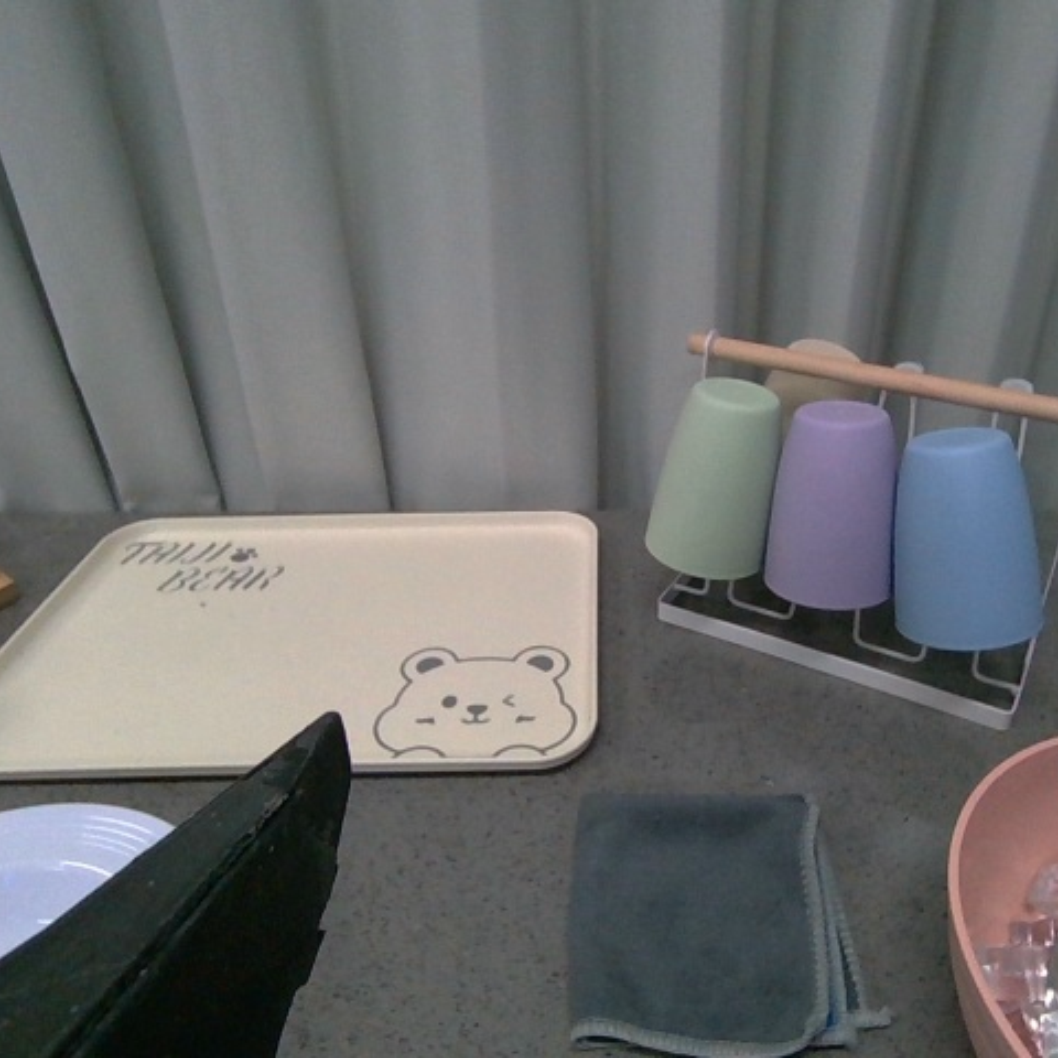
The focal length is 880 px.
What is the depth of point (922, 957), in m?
0.379
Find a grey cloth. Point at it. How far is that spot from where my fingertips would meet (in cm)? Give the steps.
Where the fingertips would meet: pixel (684, 737), depth ≈ 10.0 cm
Grey cloth: pixel (710, 948), depth ≈ 37.6 cm
Ahead = object depth − fingertip depth = 37.6 − 10.0 = 27.6 cm
Right of the fingertips ≈ 3.3 cm
Down from the fingertips ≈ 15.4 cm
Distance = √(ahead² + right² + down²) = √(27.6² + 3.3² + 15.4²) = 31.8 cm
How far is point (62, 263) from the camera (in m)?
0.607
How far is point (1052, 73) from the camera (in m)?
0.574
